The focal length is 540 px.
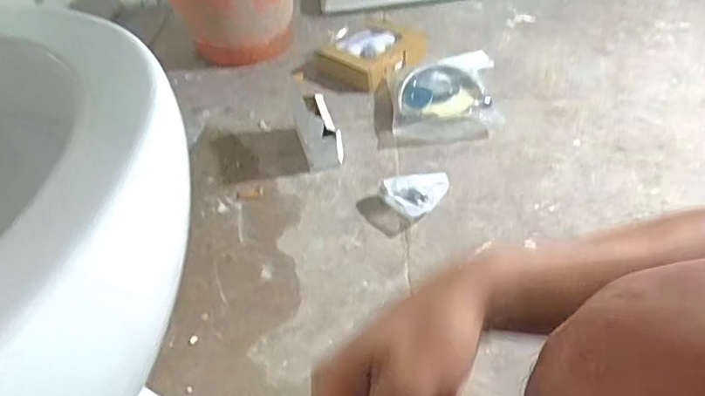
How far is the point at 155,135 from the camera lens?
318 millimetres

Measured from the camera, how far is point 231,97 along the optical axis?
957mm

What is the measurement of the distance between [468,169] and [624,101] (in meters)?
0.31

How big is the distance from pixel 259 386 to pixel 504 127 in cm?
50.5

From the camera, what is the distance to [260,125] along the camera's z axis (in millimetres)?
896

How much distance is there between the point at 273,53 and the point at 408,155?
1.357ft

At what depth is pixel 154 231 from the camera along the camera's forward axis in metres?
0.32

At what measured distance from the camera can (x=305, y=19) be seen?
1.12 m

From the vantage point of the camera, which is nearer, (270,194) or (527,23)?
(270,194)

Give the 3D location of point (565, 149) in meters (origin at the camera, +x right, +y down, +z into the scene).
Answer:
(0.306, -0.069, 0.780)

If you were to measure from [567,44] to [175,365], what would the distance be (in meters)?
0.82

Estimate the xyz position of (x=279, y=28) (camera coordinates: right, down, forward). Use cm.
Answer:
(-13.8, -32.1, 102.9)

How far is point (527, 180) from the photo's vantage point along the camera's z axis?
29.03 inches

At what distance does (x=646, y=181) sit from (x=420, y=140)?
0.31 m

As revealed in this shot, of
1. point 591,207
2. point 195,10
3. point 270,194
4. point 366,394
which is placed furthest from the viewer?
point 195,10

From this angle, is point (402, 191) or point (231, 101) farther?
point (231, 101)

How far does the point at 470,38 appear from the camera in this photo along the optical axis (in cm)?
108.1

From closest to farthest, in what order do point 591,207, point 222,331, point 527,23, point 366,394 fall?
point 366,394 < point 222,331 < point 591,207 < point 527,23

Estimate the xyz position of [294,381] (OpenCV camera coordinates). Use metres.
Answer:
(-0.060, 0.189, 0.559)

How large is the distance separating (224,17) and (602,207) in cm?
67.5

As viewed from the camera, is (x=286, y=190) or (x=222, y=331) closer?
(x=222, y=331)

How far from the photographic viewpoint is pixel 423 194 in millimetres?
714

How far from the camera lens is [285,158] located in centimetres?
82.9
